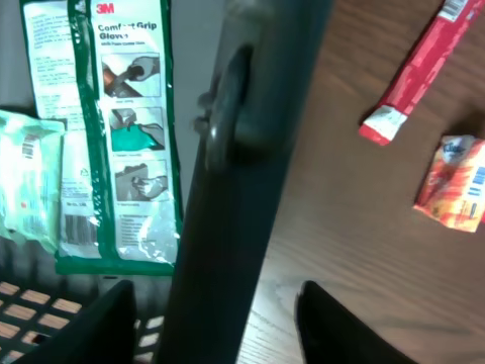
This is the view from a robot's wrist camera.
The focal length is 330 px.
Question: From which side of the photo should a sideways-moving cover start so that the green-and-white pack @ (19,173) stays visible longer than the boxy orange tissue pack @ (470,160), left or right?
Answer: Right

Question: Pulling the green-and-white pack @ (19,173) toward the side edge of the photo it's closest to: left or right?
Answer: Left

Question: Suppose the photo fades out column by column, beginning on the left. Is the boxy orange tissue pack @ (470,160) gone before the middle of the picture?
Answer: No

